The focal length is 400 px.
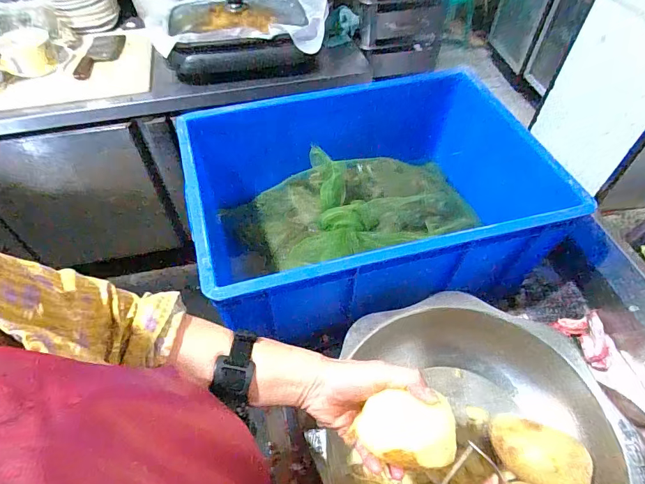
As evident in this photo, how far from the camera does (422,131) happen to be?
792 mm

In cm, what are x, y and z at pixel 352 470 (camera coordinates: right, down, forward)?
(3.7, 28.1, 48.7)

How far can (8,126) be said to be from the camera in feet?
3.417

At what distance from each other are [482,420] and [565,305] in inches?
10.39

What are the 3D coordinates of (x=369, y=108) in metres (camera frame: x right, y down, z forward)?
(0.086, -0.244, 0.725)

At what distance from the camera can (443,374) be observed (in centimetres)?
56.8

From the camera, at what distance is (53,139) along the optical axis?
1.084 metres

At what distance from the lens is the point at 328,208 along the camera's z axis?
0.677 m

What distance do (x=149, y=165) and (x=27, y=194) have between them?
1.198 ft

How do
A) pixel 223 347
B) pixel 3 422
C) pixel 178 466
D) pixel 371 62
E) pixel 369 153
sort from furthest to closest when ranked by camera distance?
pixel 371 62 → pixel 369 153 → pixel 223 347 → pixel 178 466 → pixel 3 422

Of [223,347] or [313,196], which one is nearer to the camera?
[223,347]

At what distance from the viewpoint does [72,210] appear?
1.270 metres

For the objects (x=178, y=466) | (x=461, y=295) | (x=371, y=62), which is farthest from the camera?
(x=371, y=62)

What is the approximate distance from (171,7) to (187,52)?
12.90 inches

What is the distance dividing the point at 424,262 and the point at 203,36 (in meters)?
0.877

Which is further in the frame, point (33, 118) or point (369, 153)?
point (33, 118)

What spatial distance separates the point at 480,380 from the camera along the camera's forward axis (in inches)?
21.84

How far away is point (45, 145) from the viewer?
109.3 centimetres

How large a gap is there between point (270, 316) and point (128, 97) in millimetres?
883

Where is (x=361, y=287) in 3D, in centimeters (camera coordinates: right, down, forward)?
(5.0, 5.8, 50.3)

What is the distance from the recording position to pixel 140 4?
1.275 meters

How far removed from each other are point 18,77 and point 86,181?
0.315 meters

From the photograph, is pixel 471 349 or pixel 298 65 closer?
pixel 471 349
